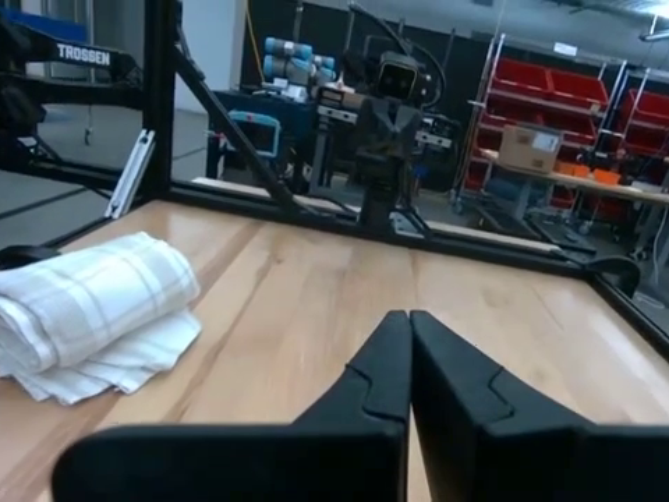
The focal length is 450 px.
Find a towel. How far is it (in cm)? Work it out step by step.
Position in the image: (82, 322)
Edges: (69, 254), (106, 387)
Span in the image = √((106 − 69)² + (387 − 254)²) = 138 px
True span ≈ 10.1 cm
Distance = focal length × true span ÷ span in the image = 450 × 10.1 ÷ 138 = 32.9 cm
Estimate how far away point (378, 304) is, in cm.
53.0
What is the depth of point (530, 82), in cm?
351.0
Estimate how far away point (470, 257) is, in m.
0.73
